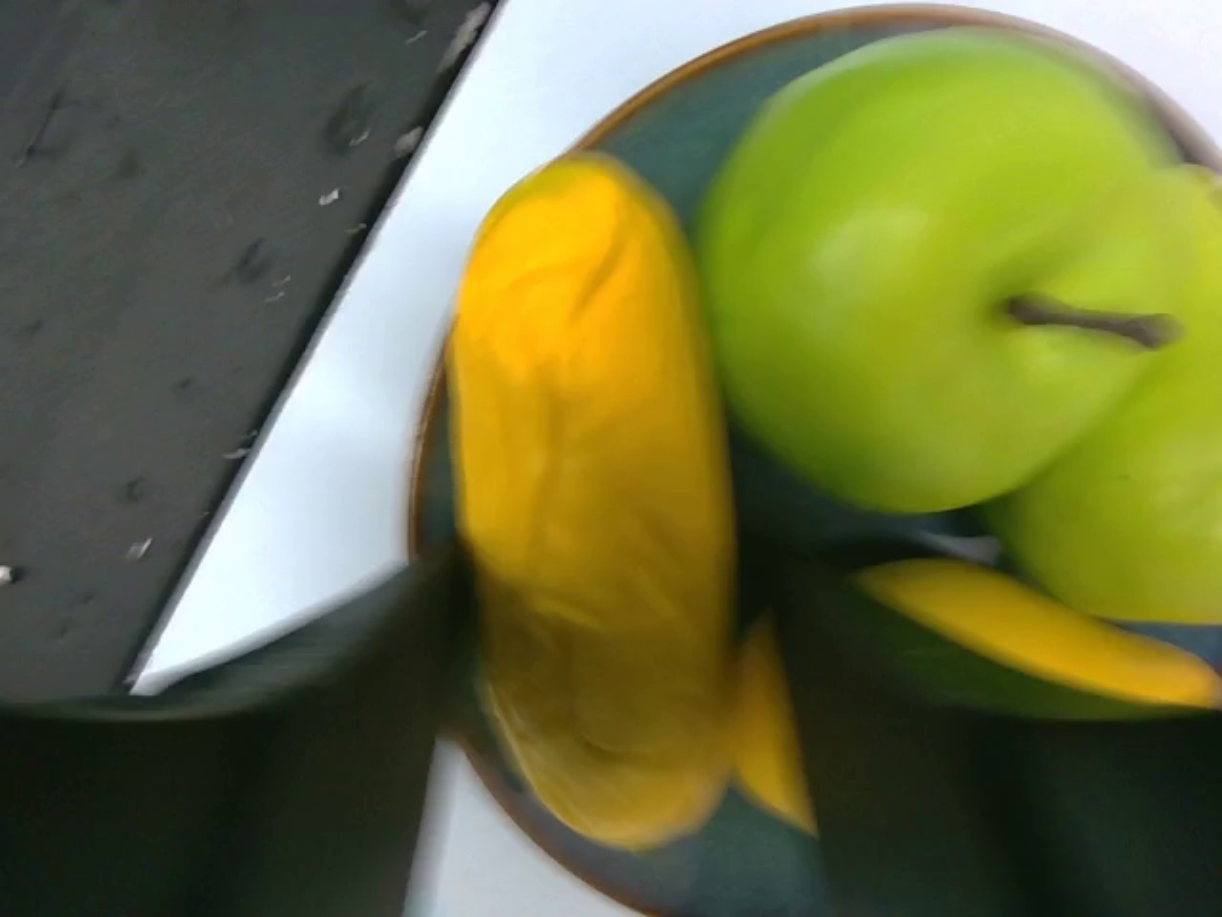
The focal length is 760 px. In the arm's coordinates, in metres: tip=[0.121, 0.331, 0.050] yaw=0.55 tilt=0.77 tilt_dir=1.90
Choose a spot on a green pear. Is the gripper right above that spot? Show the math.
Green pear: at (1127, 518)
Going straight down, the gripper lands at: (607, 539)
Error right in the image ≈ 0.088 m
Error up in the image ≈ 0.007 m
Image right, in the arm's axes = (cos(yaw), sin(yaw)) = (cos(0.55), sin(0.55)) = (0.853, 0.523)
Image up, in the arm's axes = (-sin(yaw), cos(yaw)) = (-0.523, 0.853)
Move = error right × image right + error up × image up = 0.088 × (0.853, 0.523) + 0.007 × (-0.523, 0.853) = (0.071, 0.052) m
New position = tip + move = (0.121, 0.331) + (0.071, 0.052) = (0.192, 0.383) m
Length of the move = √(0.071² + 0.052²) = 0.088 m
Lined up (within 0.02 m)? 0.088 ≥ 0.02, so no
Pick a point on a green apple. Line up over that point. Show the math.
Green apple: at (898, 268)
Going straight down, the gripper lands at: (607, 539)
Error right in the image ≈ 0.033 m
Error up in the image ≈ 0.048 m
Image right, in the arm's axes = (cos(yaw), sin(yaw)) = (cos(0.55), sin(0.55)) = (0.853, 0.523)
Image up, in the arm's axes = (-sin(yaw), cos(yaw)) = (-0.523, 0.853)
Move = error right × image right + error up × image up = 0.033 × (0.853, 0.523) + 0.048 × (-0.523, 0.853) = (0.003, 0.058) m
New position = tip + move = (0.121, 0.331) + (0.003, 0.058) = (0.124, 0.389) m
Length of the move = √(0.003² + 0.058²) = 0.058 m
Lined up before the move (within 0.02 m)? 0.058 ≥ 0.02, so no
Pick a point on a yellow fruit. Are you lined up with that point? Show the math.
Yellow fruit: at (594, 480)
Going straight down, the gripper lands at: (607, 539)
Error right in the image ≈ -0.007 m
Error up in the image ≈ 0.017 m
Image right, in the arm's axes = (cos(yaw), sin(yaw)) = (cos(0.55), sin(0.55)) = (0.853, 0.523)
Image up, in the arm's axes = (-sin(yaw), cos(yaw)) = (-0.523, 0.853)
Move = error right × image right + error up × image up = -0.007 × (0.853, 0.523) + 0.017 × (-0.523, 0.853) = (-0.015, 0.011) m
New position = tip + move = (0.121, 0.331) + (-0.015, 0.011) = (0.106, 0.342) m
Length of the move = √((-0.015)² + 0.011²) = 0.019 m
Lined up (within 0.02 m)? 0.019 < 0.02, so yes
